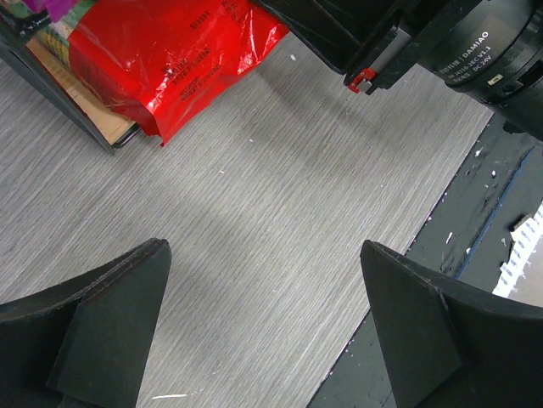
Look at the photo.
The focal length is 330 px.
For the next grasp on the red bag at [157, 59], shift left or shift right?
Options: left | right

left

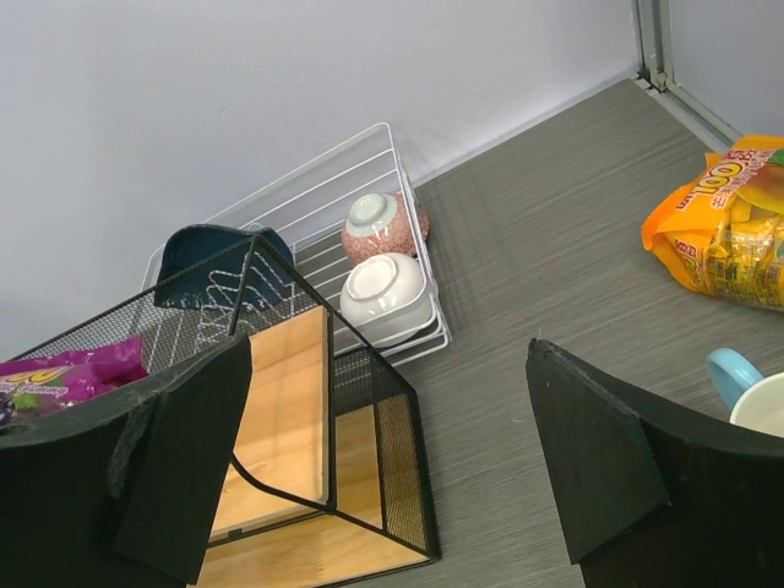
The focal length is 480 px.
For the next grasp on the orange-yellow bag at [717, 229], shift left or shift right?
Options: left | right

right

